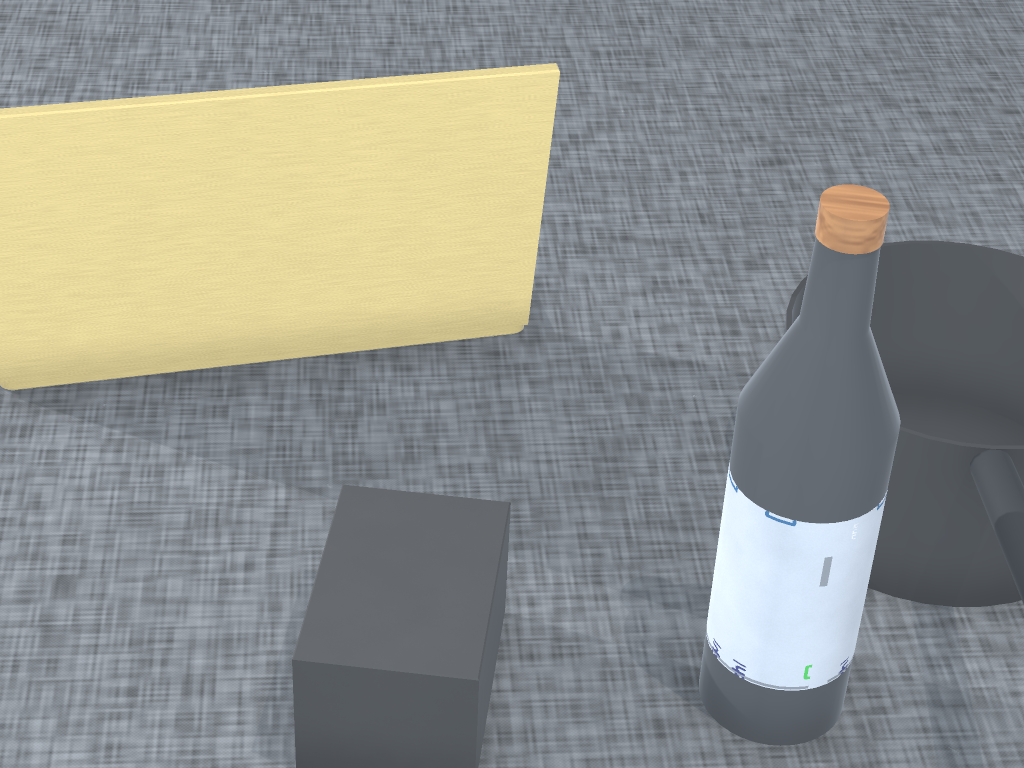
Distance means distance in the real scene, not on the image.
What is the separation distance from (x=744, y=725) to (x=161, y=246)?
44.0 centimetres

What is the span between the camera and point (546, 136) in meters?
1.154

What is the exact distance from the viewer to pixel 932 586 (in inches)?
42.37

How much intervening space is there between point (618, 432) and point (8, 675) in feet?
1.293

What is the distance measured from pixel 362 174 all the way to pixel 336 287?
0.091 m

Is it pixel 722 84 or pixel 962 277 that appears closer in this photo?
pixel 962 277

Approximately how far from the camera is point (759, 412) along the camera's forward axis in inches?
35.28

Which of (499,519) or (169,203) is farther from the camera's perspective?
(169,203)

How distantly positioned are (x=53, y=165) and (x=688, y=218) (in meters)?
0.494

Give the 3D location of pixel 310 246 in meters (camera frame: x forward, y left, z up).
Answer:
(1.174, 0.121, 0.083)

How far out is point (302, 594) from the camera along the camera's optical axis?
107.0 cm

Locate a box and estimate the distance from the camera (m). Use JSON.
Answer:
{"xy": [401, 632], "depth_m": 0.938}

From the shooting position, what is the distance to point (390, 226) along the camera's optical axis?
3.863 ft

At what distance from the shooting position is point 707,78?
156.9 cm

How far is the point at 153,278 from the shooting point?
116.3 cm

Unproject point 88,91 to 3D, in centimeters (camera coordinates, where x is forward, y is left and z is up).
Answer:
(151.0, 32.8, 22.6)

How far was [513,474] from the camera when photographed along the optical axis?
116.0 centimetres

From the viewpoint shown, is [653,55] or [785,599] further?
[653,55]
